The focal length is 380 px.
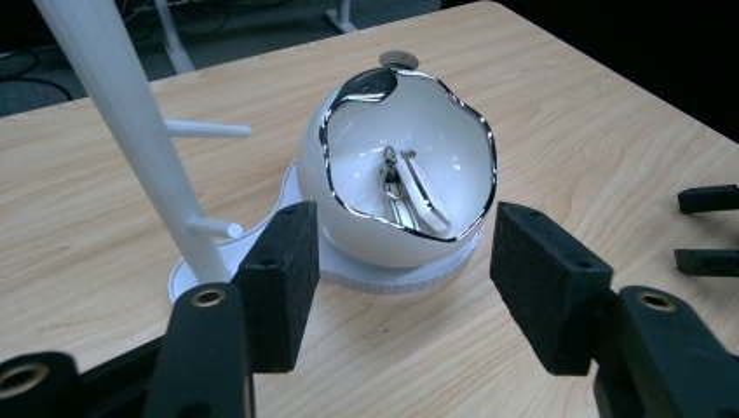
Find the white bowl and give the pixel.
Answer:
(396,180)

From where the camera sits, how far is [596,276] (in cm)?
7.3

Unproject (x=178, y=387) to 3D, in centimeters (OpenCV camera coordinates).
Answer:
(-2.6, 2.4, 5.1)

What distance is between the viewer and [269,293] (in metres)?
0.075

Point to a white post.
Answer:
(131, 131)

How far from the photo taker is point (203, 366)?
0.177 ft

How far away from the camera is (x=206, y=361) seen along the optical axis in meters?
0.055

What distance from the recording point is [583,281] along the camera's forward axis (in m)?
0.073

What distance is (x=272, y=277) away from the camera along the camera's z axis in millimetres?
74

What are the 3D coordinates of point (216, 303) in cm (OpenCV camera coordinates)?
(-2.7, 1.7, 6.8)

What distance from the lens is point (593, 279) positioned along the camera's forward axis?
0.073m

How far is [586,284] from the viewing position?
0.074 metres
